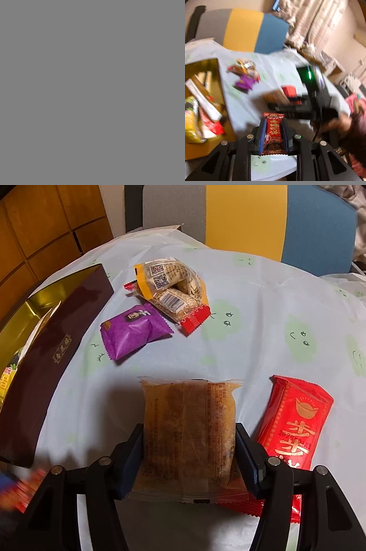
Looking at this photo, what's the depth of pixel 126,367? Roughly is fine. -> 6 inches or so.
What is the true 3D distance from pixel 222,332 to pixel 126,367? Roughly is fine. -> About 4 inches apart.
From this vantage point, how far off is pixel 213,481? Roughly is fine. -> It's roughly 3 inches from the lens.
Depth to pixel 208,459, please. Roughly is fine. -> 3 inches.
